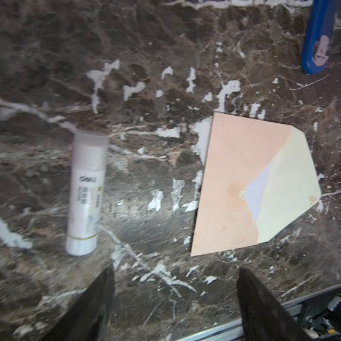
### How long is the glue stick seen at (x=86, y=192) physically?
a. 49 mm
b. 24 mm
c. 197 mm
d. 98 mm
d. 98 mm

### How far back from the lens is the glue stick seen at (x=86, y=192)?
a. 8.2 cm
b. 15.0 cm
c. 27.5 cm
b. 15.0 cm

